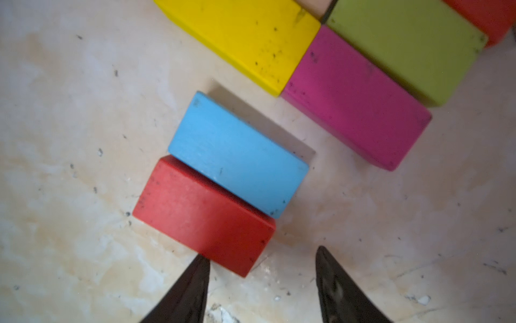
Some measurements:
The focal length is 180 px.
Tell me the end-effector-frame translation to the red block located at <203, 212>. Answer in cm. Count left and down and forward as positive.
[+2.5, -3.2, -0.1]

How far are the fingers' ends from the blue block located at <237, 153> in cm?
5.7

